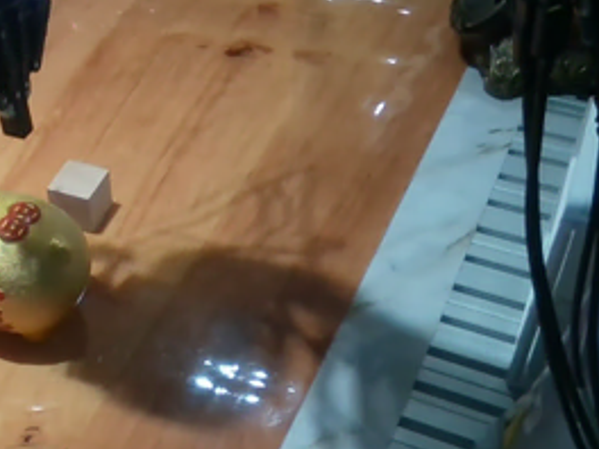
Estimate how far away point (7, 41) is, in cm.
76.6
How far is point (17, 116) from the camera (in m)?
0.821
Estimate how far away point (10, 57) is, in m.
0.777
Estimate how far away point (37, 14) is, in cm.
80.8
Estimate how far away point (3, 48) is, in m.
0.765
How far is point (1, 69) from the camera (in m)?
0.779
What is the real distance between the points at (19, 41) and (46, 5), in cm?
4.6
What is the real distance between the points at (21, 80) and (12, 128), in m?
0.038
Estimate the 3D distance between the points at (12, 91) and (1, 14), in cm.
6.1
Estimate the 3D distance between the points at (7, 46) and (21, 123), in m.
0.073
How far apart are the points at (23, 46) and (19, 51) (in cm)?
0.6
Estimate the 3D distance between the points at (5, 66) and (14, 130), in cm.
6.5
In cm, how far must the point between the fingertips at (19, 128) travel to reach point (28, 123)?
0.9
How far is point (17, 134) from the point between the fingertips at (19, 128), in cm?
1.2
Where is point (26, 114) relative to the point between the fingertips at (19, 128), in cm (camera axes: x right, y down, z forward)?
0.7, -0.9, -1.0
